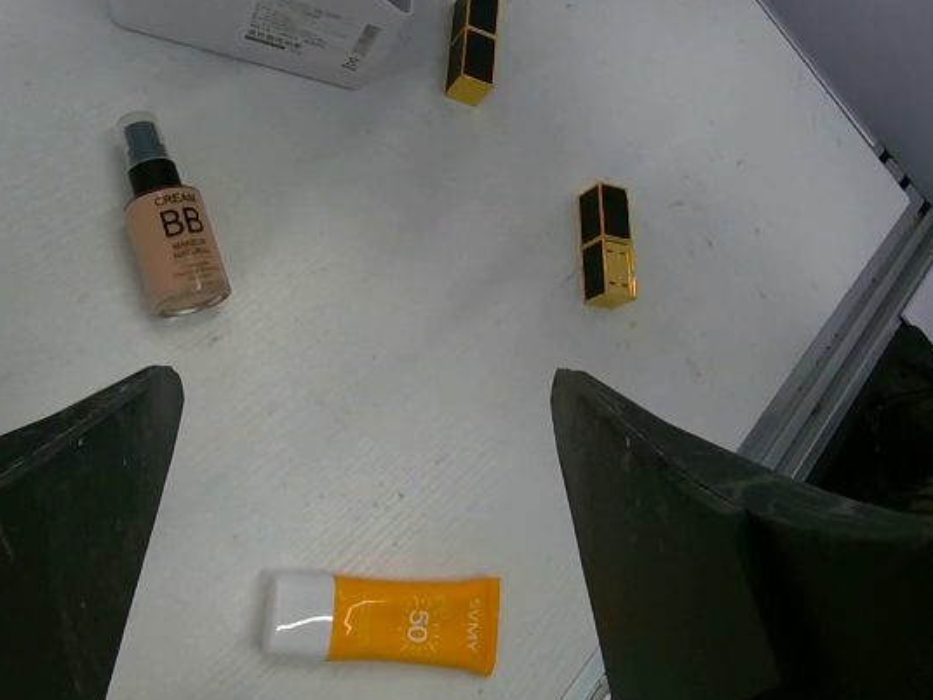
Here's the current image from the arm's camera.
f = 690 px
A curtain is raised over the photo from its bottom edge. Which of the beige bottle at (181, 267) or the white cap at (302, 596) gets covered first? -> the white cap
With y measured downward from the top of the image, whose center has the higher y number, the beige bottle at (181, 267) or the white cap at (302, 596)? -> the white cap
